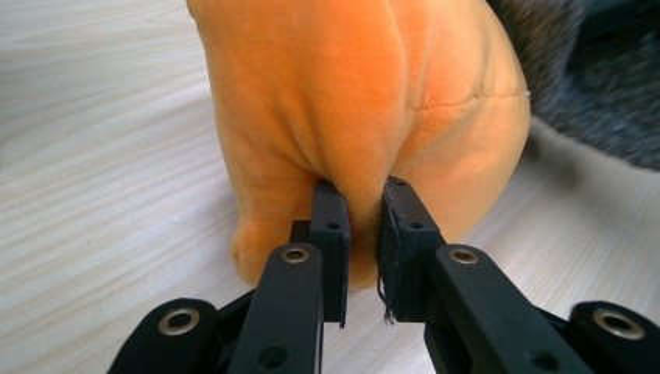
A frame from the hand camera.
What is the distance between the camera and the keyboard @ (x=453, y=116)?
I can't find the keyboard in this picture.
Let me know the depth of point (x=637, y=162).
17.4 cm
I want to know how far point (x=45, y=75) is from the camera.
18.1 cm
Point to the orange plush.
(x=366, y=117)
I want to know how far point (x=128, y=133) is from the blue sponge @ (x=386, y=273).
No blue sponge in view, so I can't say.
